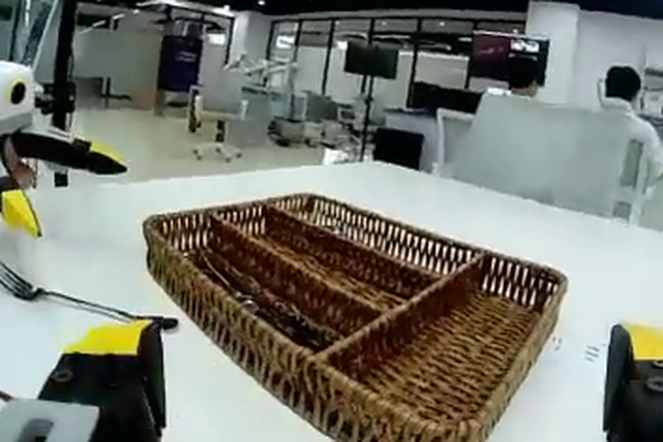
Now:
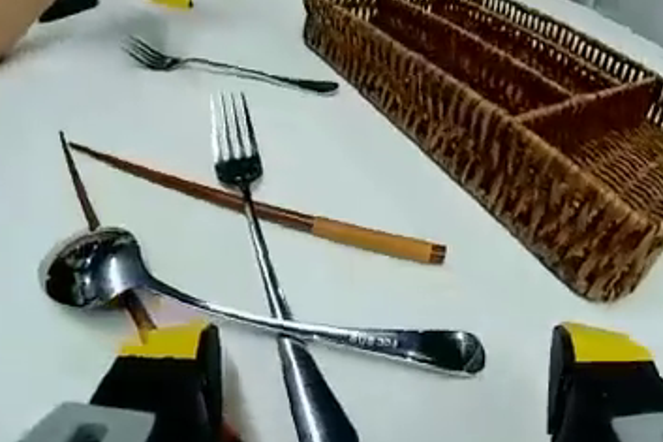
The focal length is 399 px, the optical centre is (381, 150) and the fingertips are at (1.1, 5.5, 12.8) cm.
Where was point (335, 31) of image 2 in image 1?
[170, 268]
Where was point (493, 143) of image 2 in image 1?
[304, 378]
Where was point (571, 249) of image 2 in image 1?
out of view
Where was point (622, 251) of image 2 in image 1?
out of view
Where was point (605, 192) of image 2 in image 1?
[402, 412]
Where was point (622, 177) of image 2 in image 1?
[452, 364]
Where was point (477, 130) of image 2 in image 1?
[290, 367]
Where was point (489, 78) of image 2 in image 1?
[312, 299]
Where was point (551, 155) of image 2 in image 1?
[350, 387]
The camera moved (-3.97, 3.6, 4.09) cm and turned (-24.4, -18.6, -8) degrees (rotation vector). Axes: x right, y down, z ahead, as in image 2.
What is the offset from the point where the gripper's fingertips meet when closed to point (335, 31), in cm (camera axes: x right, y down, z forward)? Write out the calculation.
Match in image 1: (170, 268)
Lens distortion: too large to triangulate
Depth ≈ 30.4 cm
Right of the camera ≈ -3.7 cm
Down from the camera ≈ -9.5 cm
From the fingertips = (right, down, depth) − fingertips = (-3.7, -9.5, 30.4) − (1.1, 5.5, 12.8) = (-4.8, -15.0, 17.6) cm
Between the fingers? no
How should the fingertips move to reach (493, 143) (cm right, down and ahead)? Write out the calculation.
Match in image 1: (304, 378)
Lens distortion: too large to triangulate
Depth ≈ 19.3 cm
Right of the camera = (x − centre x) × depth / focal length = (493 − 381) × 19.3 / 399 = 5.4 cm
Down from the camera = (y − centre y) × depth / focal length = (143 − 150) × 19.3 / 399 = -0.3 cm
From the fingertips = (right, down, depth) − fingertips = (5.4, -0.3, 19.3) − (1.1, 5.5, 12.8) = (4.3, -5.8, 6.5) cm
Between the fingers? no
